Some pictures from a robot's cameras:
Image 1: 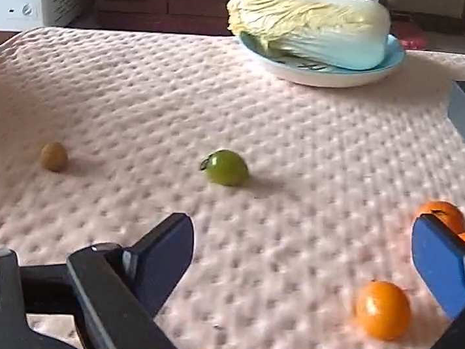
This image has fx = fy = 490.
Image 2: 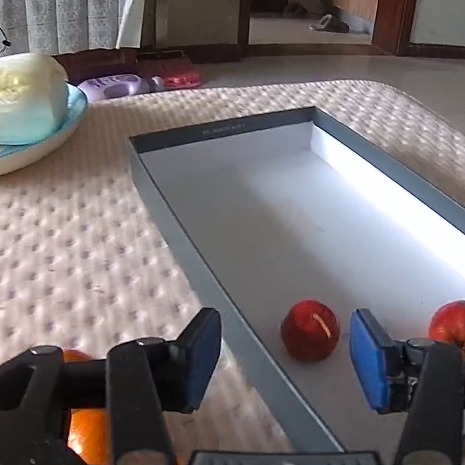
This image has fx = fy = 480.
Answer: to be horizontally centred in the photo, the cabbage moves right.
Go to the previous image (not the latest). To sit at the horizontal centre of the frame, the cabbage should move left.
